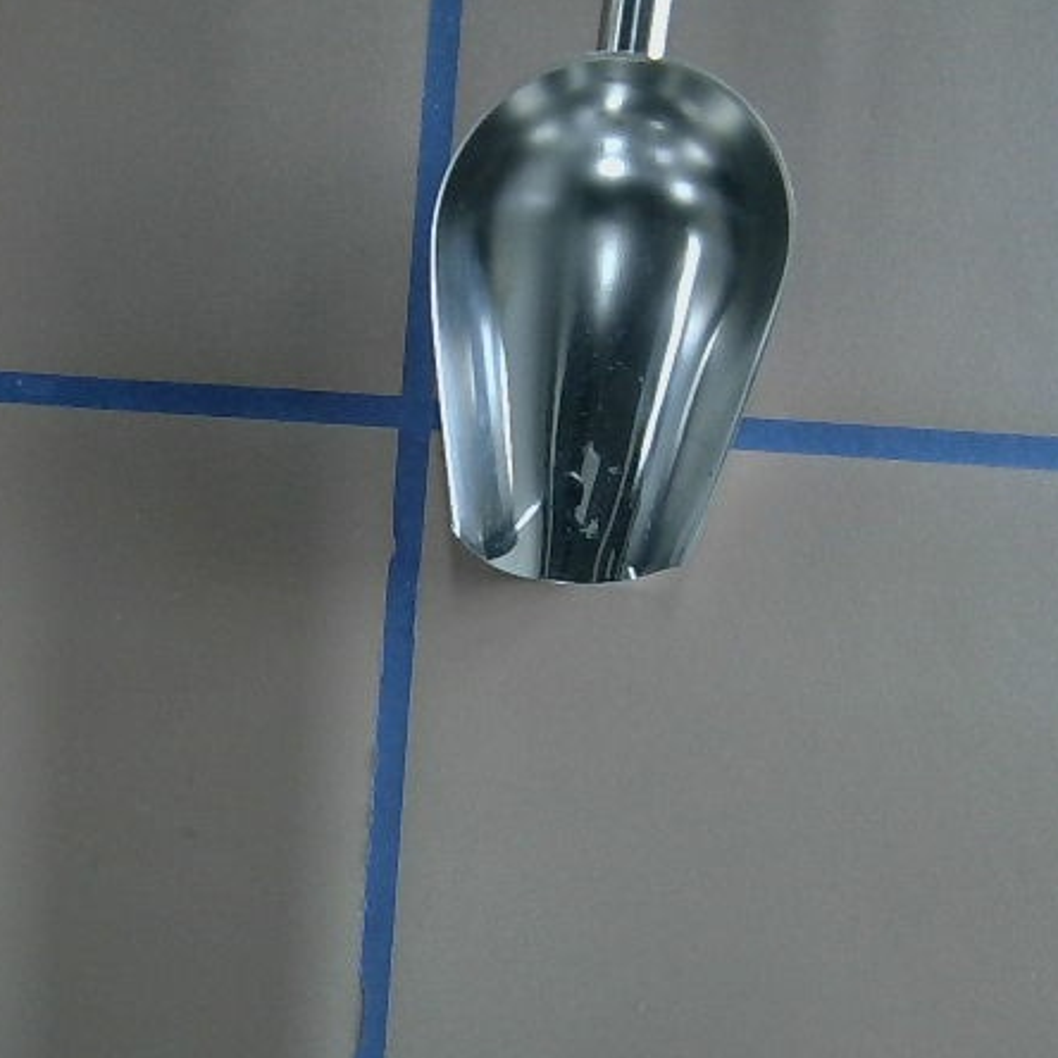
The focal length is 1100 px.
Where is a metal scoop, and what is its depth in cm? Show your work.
Pixel: (604, 332)
Edge pixels: (430, 277), (782, 277)
Apparent size = 782 - 430 = 352 px
True size ≈ 9.9 cm
Distance from the camera = focal length * true size / apparent size = 1100 * 9.9 / 352 = 30.9 cm
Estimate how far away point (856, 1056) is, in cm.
34.4
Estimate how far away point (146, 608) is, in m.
0.353
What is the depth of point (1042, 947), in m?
0.340
